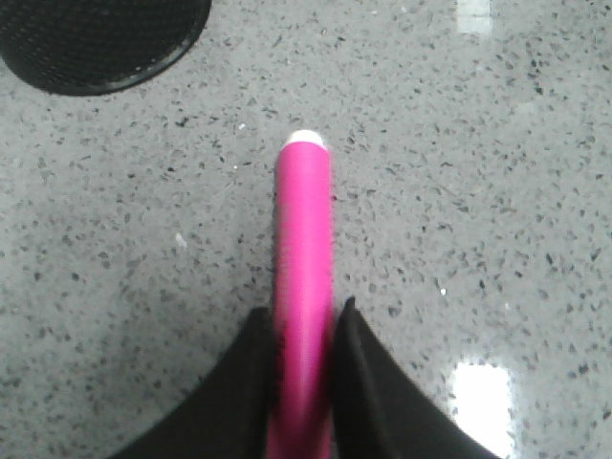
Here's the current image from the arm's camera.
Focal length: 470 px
Query: What's the camera depth reading for the point at <413, 133>? Report lengths in centimetres. Number only.
Result: 15.4
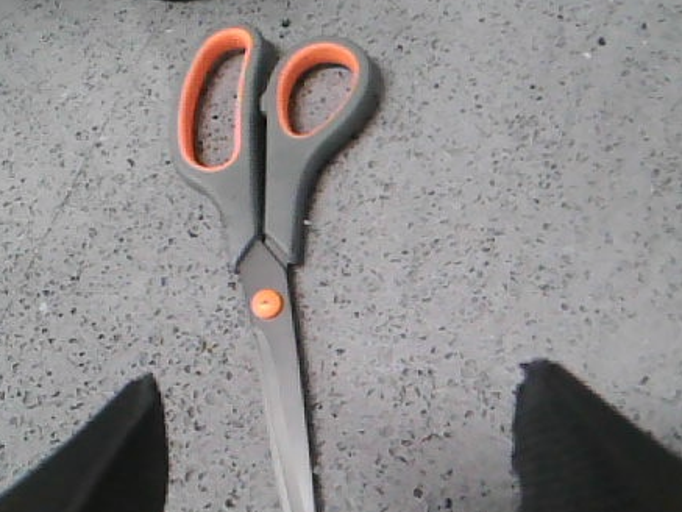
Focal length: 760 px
Query: What's the camera depth reading for the point at <248, 111>? Report lengths in centimetres. Number only.
Result: 28.0
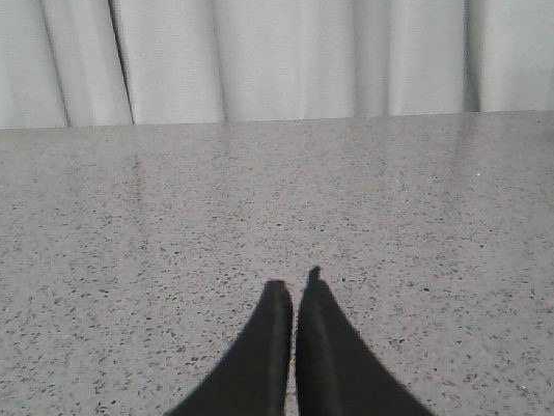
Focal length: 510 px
Query: What's the camera depth reading for the point at <182, 206>? Report lengths in centimetres. Number only.
Result: 39.2
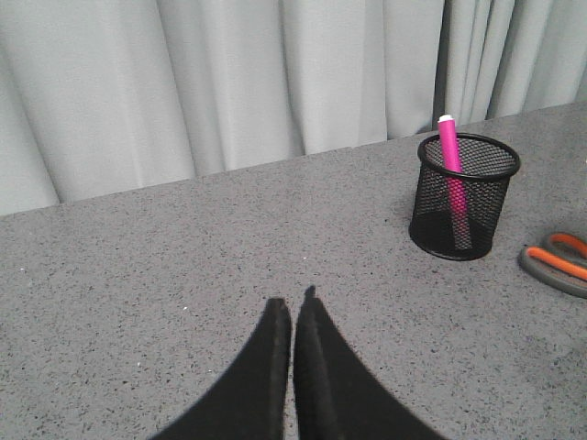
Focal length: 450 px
Query: What's the camera depth reading for the point at <471, 337>? Report lengths in centimetres. Number only.
Result: 35.9
